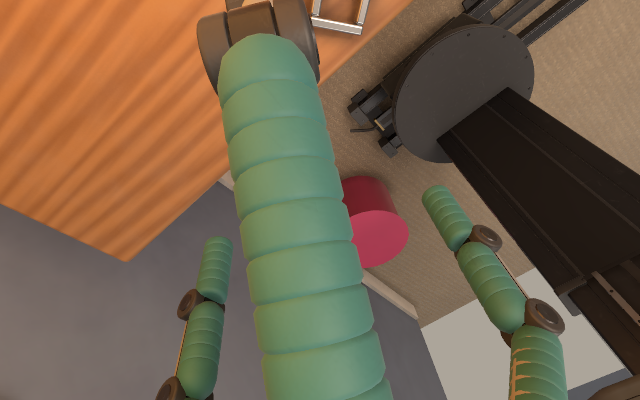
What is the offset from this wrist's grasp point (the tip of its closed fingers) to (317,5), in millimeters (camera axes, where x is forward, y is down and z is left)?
(151, -165, -2)

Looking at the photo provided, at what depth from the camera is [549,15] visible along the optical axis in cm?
115.9

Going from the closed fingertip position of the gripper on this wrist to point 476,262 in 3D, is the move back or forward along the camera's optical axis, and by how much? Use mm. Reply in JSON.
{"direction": "back", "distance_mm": 27}

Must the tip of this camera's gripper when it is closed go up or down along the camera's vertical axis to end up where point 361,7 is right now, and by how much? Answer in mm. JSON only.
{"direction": "up", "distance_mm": 167}

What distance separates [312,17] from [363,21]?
0.164 ft

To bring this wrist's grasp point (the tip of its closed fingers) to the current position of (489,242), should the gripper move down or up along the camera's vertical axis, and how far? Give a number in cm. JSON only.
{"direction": "down", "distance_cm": 3.5}

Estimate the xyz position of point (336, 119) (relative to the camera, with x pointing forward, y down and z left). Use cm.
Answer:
(133.4, -30.7, -6.3)

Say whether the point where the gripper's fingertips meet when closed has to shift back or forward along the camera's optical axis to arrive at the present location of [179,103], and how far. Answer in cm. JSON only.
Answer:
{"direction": "forward", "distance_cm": 20.7}

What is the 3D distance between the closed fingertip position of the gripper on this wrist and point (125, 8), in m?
0.279

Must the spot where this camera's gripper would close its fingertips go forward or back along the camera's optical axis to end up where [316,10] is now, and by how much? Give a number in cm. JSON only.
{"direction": "forward", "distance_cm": 15.3}

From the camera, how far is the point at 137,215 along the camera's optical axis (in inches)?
18.41

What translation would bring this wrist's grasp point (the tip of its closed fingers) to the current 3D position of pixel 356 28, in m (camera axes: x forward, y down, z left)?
(0.167, -0.152, -0.040)

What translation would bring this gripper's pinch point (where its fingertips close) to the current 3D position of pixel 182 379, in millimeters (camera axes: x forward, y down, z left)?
(-40, 86, 49)

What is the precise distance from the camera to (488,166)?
94.3cm

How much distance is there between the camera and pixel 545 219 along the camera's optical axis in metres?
0.761

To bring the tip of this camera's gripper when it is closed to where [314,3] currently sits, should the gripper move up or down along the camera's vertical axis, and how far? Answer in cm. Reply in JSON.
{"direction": "up", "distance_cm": 16.7}

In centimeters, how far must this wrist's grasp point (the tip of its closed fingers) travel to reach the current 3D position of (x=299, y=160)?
13.0

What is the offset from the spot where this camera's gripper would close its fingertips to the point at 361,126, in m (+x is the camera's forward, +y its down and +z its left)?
(1.189, -0.271, -0.166)
